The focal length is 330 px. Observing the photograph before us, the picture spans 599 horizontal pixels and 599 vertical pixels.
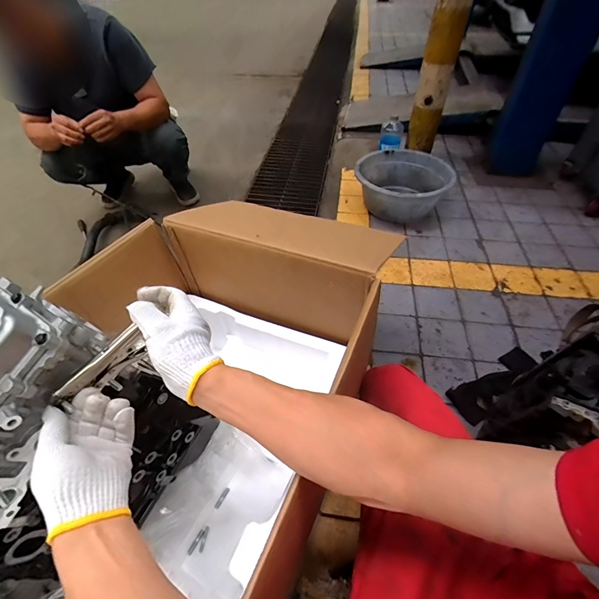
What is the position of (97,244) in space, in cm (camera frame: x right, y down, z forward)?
(-91.0, -24.9, 148.8)

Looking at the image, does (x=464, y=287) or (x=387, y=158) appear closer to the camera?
(x=464, y=287)

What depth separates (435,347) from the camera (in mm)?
1057

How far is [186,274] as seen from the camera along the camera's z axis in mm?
943

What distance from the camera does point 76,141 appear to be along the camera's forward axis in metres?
1.106

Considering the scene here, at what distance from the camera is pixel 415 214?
156.0 cm

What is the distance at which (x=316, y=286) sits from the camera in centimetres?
72.0

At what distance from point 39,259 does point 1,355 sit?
59.24 inches

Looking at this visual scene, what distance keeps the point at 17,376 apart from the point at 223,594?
571mm

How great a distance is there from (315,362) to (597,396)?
1.755 feet

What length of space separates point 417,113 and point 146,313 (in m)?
1.692

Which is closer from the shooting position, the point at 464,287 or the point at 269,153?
the point at 464,287

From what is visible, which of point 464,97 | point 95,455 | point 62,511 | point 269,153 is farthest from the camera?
point 464,97

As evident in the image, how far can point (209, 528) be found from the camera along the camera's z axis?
699 mm

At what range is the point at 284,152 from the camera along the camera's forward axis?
204.2cm

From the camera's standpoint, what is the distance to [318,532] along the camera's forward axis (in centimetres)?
71.7

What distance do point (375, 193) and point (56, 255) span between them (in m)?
1.475

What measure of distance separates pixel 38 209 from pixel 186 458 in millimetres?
1678

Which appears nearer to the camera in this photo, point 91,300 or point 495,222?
point 91,300

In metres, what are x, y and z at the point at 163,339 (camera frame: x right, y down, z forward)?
(-0.156, 0.045, 0.377)

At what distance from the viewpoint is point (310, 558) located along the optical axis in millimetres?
699

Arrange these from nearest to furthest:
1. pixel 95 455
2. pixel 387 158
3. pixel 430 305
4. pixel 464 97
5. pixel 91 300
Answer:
pixel 95 455, pixel 91 300, pixel 430 305, pixel 387 158, pixel 464 97

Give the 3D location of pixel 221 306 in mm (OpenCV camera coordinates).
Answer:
(-217, 20, 919)
